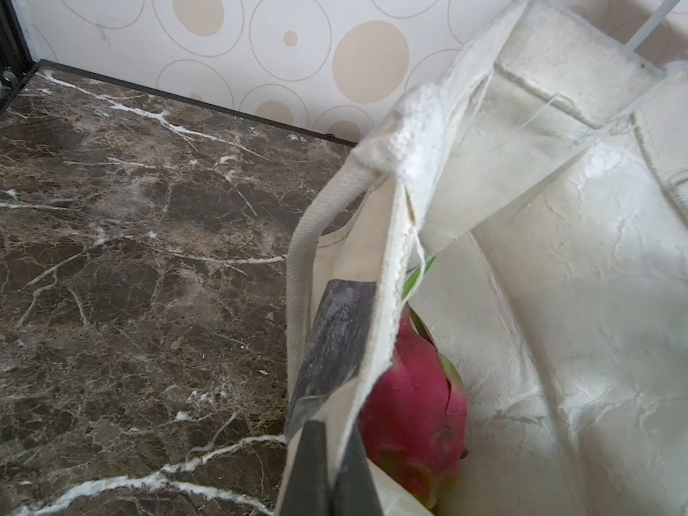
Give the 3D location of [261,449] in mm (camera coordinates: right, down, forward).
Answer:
(-65, 140, 267)

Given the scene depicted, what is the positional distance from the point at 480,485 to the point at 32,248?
0.410 metres

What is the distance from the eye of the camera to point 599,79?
0.510ft

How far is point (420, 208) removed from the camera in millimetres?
109

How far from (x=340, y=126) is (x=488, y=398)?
403mm

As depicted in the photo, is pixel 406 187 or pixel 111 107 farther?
pixel 111 107

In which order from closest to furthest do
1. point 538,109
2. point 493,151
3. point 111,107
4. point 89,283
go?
point 538,109
point 493,151
point 89,283
point 111,107

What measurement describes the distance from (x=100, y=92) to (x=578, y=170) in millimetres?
493

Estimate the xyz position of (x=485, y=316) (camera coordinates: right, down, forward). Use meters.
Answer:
(0.122, 0.048, 0.304)

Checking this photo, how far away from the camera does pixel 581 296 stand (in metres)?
0.248

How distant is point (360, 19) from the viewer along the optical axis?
1.366 ft

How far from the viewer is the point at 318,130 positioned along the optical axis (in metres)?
0.526

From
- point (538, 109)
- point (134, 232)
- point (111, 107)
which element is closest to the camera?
point (538, 109)

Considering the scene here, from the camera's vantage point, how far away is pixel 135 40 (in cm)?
40.4

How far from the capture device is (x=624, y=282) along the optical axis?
232 millimetres

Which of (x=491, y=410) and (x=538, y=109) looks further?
(x=491, y=410)

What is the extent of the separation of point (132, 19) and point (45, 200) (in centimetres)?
23.5

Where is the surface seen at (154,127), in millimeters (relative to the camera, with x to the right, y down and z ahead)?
(-228, -147, 392)

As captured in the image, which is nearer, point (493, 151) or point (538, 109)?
point (538, 109)

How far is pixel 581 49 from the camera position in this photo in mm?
147

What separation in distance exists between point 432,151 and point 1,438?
0.310 meters

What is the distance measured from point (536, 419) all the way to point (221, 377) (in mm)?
251

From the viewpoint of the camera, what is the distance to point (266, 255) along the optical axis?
14.12 inches
